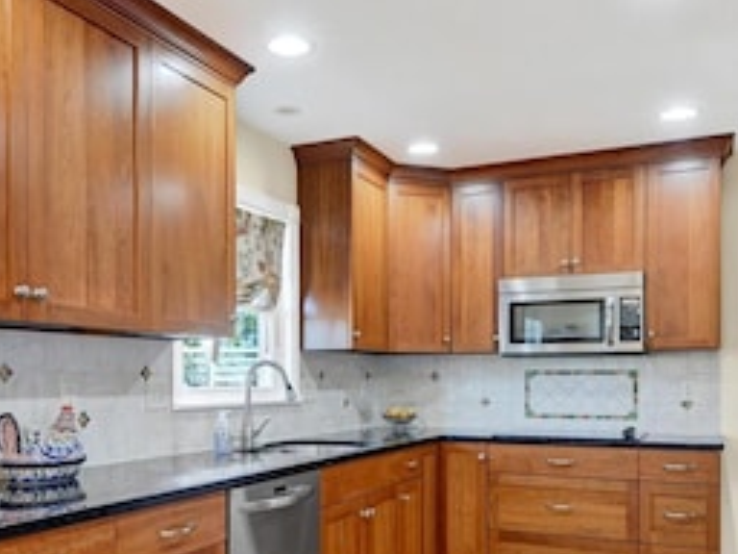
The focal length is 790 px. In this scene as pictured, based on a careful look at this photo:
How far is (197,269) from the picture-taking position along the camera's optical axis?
114 inches

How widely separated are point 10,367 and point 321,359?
84.7 inches

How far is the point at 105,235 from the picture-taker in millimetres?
2445

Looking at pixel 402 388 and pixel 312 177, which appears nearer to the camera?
pixel 312 177

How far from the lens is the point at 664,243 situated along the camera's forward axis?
14.1 ft

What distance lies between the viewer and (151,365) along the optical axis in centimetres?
311

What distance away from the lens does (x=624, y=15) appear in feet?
9.08

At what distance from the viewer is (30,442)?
235 centimetres

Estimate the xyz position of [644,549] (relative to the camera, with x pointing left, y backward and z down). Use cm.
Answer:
(-137, -385, 138)

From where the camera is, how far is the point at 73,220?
7.66 ft

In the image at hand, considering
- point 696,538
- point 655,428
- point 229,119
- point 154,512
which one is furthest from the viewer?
point 655,428

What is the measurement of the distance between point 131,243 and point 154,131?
41 cm

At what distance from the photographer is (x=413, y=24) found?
2.84 meters

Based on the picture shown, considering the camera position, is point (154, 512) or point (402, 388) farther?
point (402, 388)

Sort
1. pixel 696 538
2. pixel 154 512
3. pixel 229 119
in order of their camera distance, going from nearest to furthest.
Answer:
pixel 154 512 < pixel 229 119 < pixel 696 538

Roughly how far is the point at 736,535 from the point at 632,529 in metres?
0.82

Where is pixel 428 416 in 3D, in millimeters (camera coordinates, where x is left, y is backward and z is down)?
(-377, -5086, 936)

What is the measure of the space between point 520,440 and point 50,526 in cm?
289

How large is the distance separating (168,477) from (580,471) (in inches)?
93.4

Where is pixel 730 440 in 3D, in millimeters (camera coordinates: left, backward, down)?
(-1990, -4349, 922)

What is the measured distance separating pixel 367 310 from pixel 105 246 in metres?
2.08

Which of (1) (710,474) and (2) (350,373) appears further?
(2) (350,373)

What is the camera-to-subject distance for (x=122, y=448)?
2.90m
